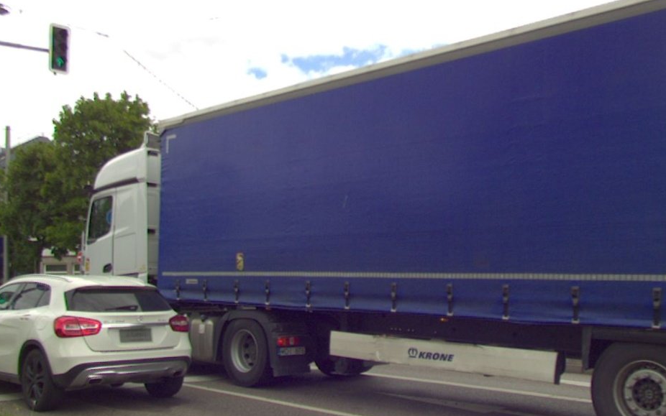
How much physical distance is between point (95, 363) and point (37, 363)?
49.1 inches

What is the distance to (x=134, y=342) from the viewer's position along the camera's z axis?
7037 mm

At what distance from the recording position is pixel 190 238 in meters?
11.0

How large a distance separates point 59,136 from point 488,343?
33.6 meters

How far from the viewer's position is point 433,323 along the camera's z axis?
800 centimetres

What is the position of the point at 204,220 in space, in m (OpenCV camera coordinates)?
(-1.92, 0.19, 10.81)

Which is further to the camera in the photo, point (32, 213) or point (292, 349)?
point (32, 213)

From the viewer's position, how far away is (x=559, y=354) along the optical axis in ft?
22.5

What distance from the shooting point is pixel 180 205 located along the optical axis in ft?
39.0

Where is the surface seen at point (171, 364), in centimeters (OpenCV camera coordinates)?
(-164, 155, 726)

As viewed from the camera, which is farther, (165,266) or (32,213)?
(32,213)

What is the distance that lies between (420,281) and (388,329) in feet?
2.89

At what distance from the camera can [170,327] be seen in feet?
23.9

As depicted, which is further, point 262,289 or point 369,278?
point 262,289

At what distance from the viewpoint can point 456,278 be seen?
746cm

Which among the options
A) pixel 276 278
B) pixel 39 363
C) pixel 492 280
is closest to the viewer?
pixel 492 280

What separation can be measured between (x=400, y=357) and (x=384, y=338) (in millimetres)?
414

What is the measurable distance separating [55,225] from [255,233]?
3190cm

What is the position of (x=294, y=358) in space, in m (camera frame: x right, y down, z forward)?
(-0.52, 1.97, 9.50)

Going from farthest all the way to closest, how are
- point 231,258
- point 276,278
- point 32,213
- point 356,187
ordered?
point 32,213, point 231,258, point 276,278, point 356,187

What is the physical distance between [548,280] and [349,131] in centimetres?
315

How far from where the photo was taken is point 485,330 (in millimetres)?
7667

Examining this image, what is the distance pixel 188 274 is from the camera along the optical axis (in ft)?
38.7
